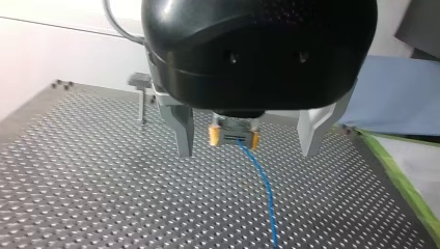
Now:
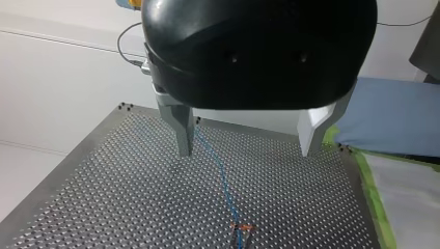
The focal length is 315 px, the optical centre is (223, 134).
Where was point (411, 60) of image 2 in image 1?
[397, 36]
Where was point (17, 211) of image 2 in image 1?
out of view
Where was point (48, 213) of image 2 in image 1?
out of view
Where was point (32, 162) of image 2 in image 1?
out of view
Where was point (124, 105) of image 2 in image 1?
[59, 83]
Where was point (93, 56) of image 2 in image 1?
[24, 33]
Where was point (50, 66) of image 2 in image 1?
out of view
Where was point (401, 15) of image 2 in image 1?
out of view
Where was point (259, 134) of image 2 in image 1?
hidden
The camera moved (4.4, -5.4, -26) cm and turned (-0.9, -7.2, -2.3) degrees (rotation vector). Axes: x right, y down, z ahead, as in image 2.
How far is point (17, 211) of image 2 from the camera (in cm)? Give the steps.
Same point in image 1: out of view, so can't triangulate
Estimated depth ~ 64.2 cm
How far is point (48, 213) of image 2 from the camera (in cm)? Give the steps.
Same point in image 1: out of view, so can't triangulate
Estimated depth ~ 65.1 cm
